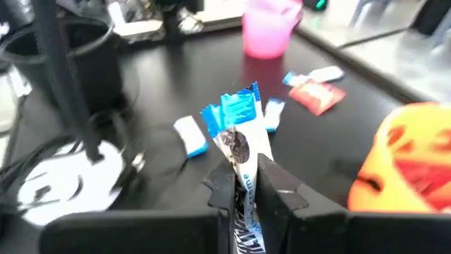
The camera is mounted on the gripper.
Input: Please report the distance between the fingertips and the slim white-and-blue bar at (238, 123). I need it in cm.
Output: about 2.5 cm
